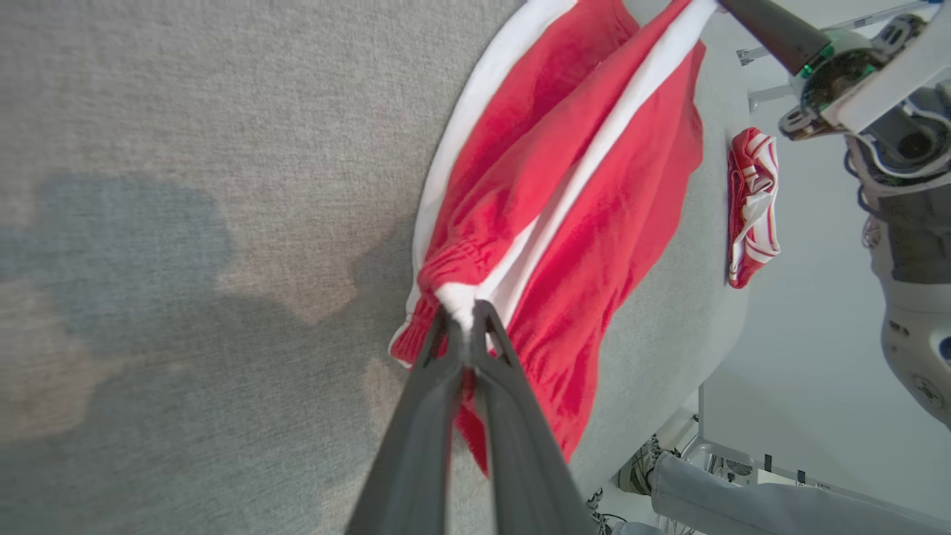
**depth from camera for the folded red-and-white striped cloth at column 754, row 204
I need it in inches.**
17.2 in

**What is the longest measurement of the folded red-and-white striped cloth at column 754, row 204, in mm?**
183 mm

